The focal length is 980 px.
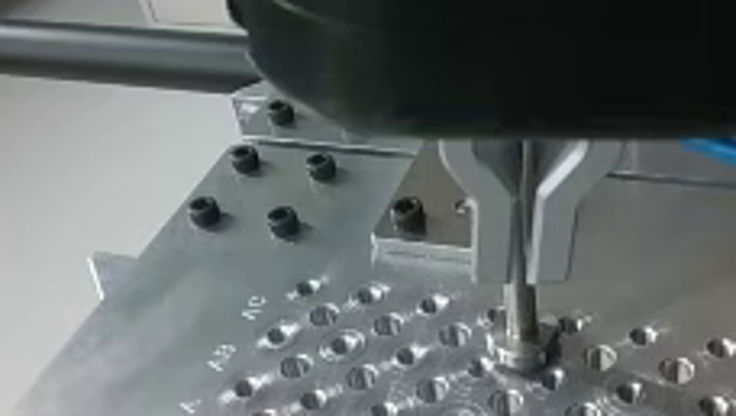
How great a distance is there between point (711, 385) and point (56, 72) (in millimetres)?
403

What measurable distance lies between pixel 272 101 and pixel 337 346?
132 millimetres

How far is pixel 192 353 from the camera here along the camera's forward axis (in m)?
0.285

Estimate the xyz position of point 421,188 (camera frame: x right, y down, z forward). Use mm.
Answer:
(17, -6, 318)

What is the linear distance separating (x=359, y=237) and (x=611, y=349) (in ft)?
0.303

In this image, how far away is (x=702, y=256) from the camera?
0.279 metres

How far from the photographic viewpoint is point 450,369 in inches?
10.32

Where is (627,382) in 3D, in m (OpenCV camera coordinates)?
(0.067, 0.045, 0.248)

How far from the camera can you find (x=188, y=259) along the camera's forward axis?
1.049 ft

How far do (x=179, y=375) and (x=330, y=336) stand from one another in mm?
43

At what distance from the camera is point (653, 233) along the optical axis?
29.0 cm

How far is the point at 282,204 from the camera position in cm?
33.4

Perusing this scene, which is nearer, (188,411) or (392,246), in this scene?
(188,411)

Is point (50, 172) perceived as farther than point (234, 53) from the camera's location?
Yes

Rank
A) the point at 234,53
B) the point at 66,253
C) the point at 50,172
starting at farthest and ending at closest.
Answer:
the point at 50,172 > the point at 66,253 > the point at 234,53

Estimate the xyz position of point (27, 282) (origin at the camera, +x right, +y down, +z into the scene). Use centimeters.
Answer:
(-50.9, 11.2, 152.5)

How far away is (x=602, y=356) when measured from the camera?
257mm

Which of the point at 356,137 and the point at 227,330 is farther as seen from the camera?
the point at 356,137

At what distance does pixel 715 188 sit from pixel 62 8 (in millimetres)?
2059

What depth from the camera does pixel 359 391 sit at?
0.860ft

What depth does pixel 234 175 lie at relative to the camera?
0.353 meters

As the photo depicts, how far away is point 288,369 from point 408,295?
0.041 m

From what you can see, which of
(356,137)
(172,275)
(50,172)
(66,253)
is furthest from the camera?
(50,172)
